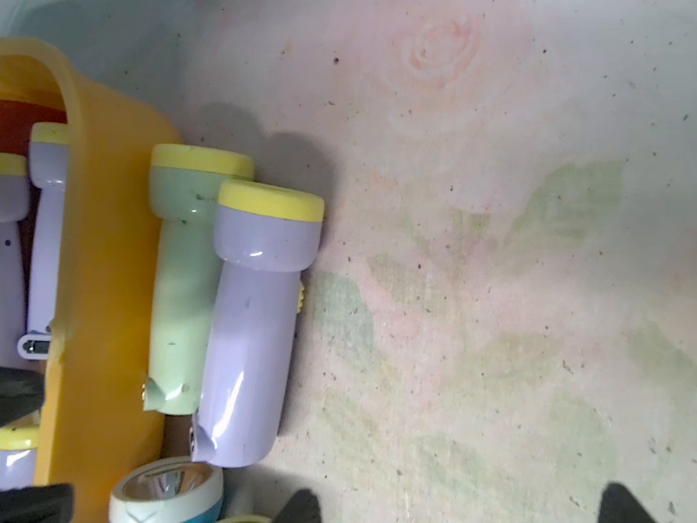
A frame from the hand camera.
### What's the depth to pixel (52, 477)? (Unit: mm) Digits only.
232

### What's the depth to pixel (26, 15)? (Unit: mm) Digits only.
398

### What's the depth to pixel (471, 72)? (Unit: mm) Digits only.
206

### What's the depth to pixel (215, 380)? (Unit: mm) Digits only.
233

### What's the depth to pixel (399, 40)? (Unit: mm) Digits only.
226

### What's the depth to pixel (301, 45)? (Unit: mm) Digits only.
258

